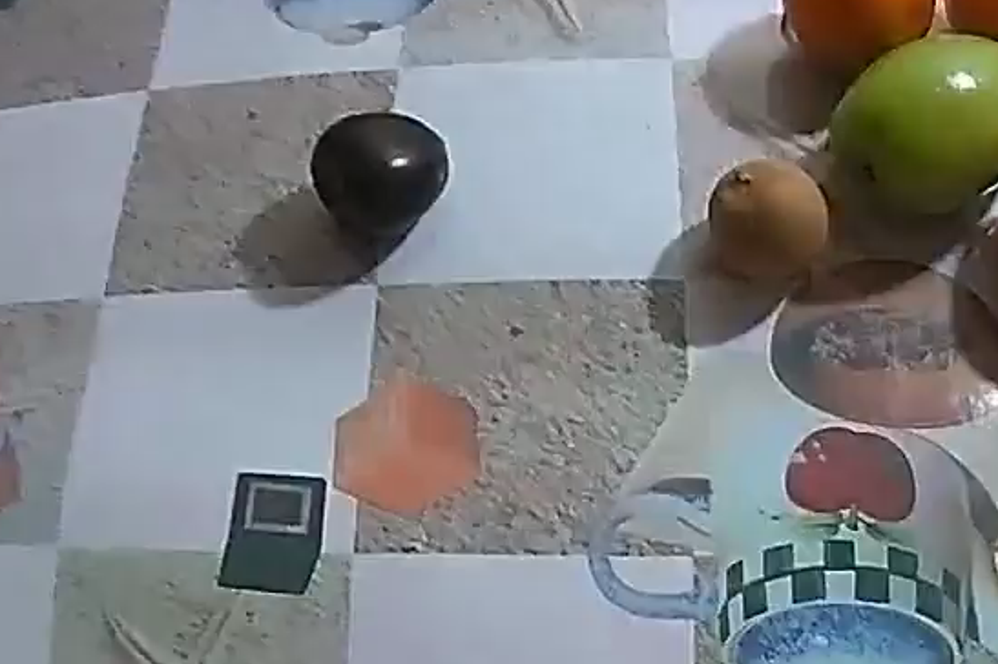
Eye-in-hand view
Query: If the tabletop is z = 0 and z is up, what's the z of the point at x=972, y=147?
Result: 2.6 cm
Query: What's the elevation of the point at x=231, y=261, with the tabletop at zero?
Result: 0.0 cm
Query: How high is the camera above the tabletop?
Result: 21.3 cm
